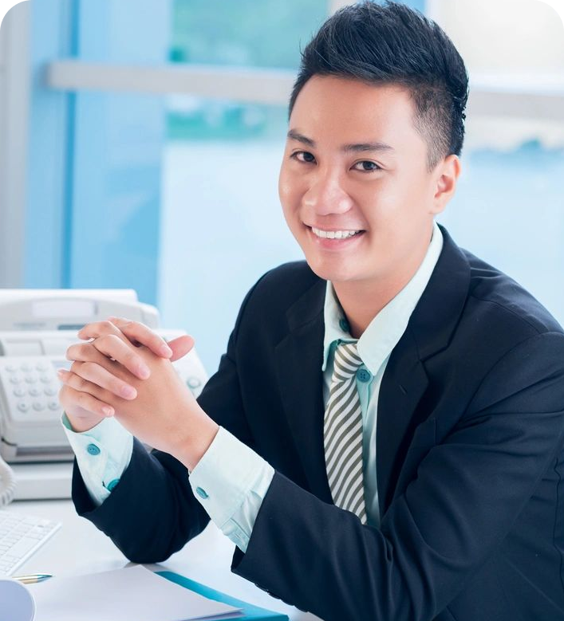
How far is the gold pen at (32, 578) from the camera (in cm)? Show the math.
Edges: (14, 580), (52, 576)
Real size across the line of sight ≈ 3.5 cm
Size in the image = √((52 − 14)² + (580 − 576)²) = 38 px
Focal length ≈ 1940 px
Depth = focal length × real size ÷ size in the image = 1940 × 3.5 ÷ 38 = 178.7 cm
